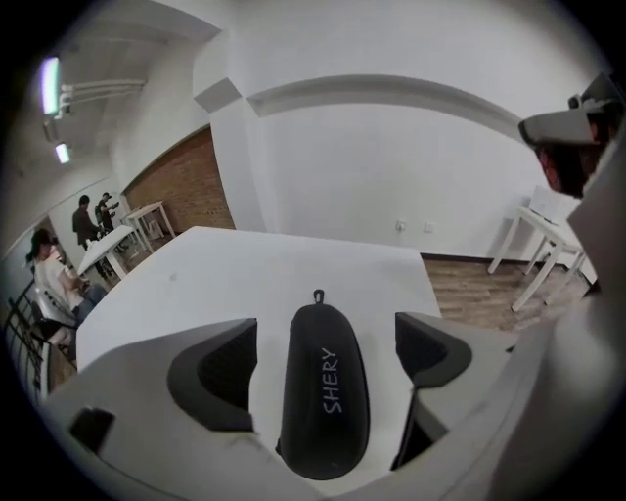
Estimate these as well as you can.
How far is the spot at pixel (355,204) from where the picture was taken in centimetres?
approx. 108.9 cm
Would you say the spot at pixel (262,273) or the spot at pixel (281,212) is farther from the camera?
the spot at pixel (281,212)
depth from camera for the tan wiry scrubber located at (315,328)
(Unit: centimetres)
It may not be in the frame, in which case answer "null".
null
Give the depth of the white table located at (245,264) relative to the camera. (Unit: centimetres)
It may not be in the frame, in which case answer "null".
approx. 28.2 cm
